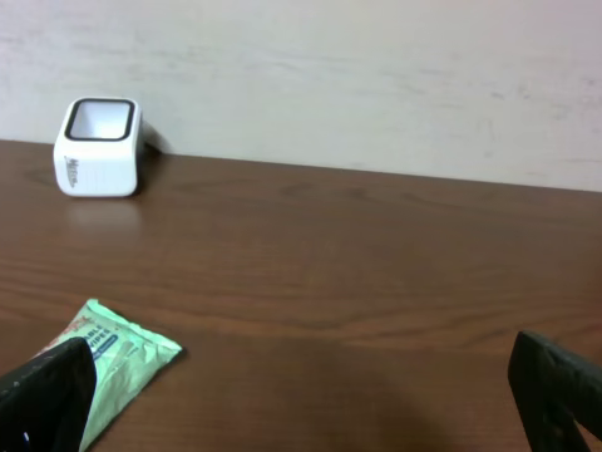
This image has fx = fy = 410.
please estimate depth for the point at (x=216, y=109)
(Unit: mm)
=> 574 mm
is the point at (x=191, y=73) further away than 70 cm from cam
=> no
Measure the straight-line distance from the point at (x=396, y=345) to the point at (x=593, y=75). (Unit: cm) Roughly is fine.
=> 50 cm
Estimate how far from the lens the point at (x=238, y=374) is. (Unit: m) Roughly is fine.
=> 0.28 m
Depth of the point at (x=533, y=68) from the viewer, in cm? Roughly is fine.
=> 54 cm
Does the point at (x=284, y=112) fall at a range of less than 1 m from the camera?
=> yes
